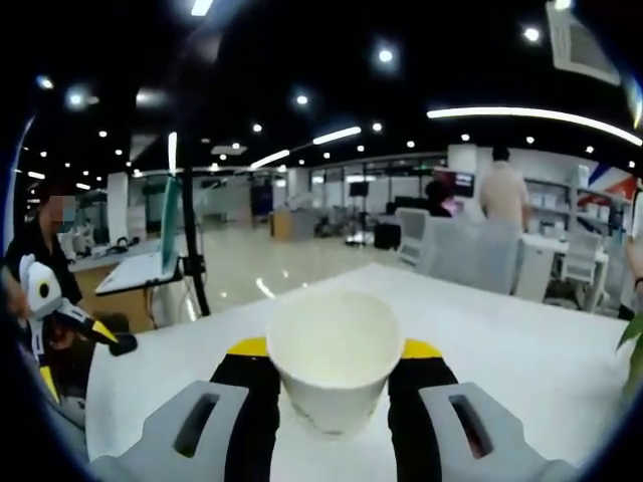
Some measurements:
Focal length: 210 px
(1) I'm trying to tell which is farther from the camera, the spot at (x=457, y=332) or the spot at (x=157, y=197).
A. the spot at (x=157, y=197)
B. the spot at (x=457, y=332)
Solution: A. the spot at (x=157, y=197)
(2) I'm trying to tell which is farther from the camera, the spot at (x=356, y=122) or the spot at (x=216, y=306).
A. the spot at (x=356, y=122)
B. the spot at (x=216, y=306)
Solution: A. the spot at (x=356, y=122)
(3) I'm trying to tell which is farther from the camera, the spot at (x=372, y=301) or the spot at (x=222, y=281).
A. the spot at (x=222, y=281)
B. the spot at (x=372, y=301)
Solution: A. the spot at (x=222, y=281)
